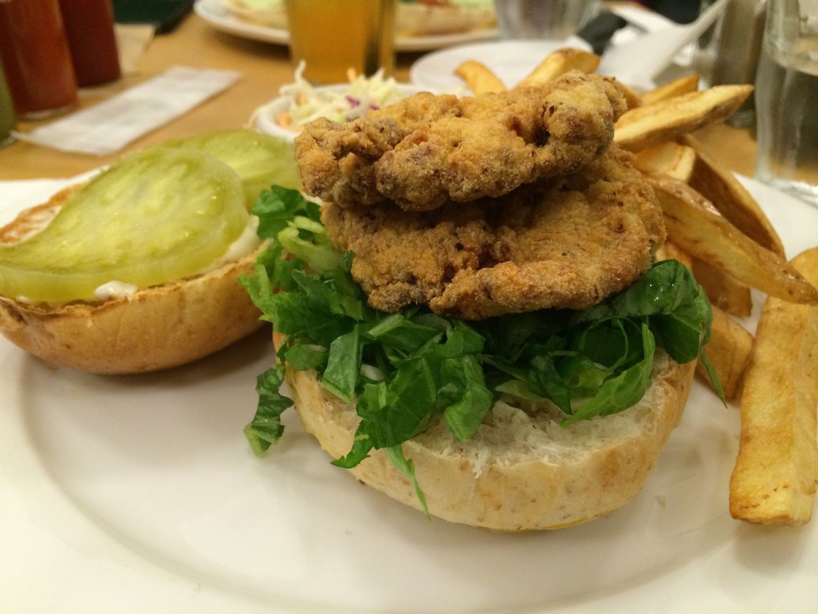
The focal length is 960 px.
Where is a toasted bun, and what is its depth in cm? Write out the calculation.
Position in the image: (516, 455)
Edges: (332, 455), (656, 455)
Size in pixels = 656 − 332 = 324 px
Actual size ≈ 8.3 cm
Distance = focal length × actual size / size in pixels = 960 × 8.3 / 324 = 24.6 cm
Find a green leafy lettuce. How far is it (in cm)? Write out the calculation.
Position in the image: (450, 347)
Edges: (263, 318), (695, 357)
Size in pixels = √((695 − 263)² + (357 − 318)²) = 434 px
Actual size ≈ 11.5 cm
Distance = focal length × actual size / size in pixels = 960 × 11.5 / 434 = 25.4 cm
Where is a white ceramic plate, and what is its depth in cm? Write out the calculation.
Position in the image: (496, 61)
Edges: (412, 66), (651, 82)
Size in pixels = √((651 − 412)² + (82 − 66)²) = 240 px
Actual size ≈ 12.9 cm
Distance = focal length × actual size / size in pixels = 960 × 12.9 / 240 = 51.6 cm
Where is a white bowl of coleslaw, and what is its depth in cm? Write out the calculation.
Position in the image: (326, 102)
Edges: (254, 117), (423, 89)
Size in pixels = √((423 − 254)² + (117 − 89)²) = 171 px
Actual size ≈ 7.8 cm
Distance = focal length × actual size / size in pixels = 960 × 7.8 / 171 = 43.8 cm
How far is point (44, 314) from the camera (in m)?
0.281
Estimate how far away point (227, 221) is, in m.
0.299
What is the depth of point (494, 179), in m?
0.241
